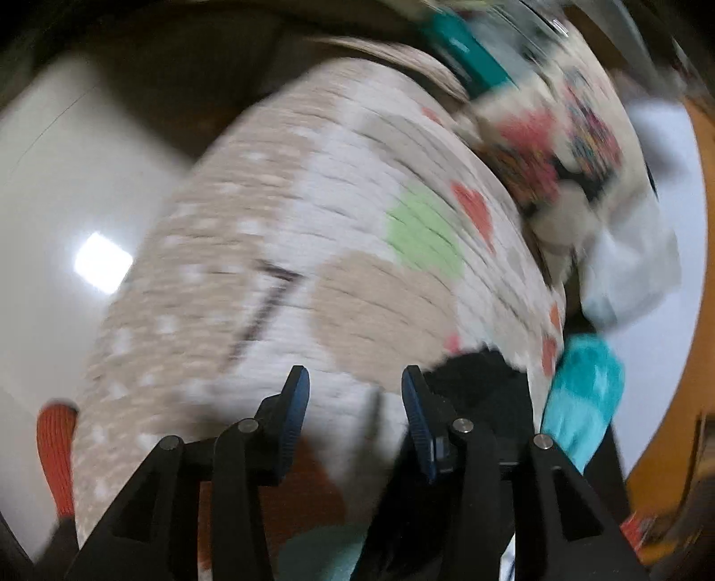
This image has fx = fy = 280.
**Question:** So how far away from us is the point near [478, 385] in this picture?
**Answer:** 7.5 inches

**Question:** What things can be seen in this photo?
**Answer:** patterned bedding, black cloth, floral fabric, teal items, tiled floor, gripper fingers

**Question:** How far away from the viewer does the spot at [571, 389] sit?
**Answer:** 14.2 inches

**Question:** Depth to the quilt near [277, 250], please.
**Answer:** 5.6 inches

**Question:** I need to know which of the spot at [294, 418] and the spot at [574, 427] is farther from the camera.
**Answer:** the spot at [574, 427]

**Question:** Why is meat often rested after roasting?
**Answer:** to keep its juices in

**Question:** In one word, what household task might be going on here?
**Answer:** Tidying

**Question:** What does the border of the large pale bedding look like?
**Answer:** It is a beige band with small white marks scattered over it.

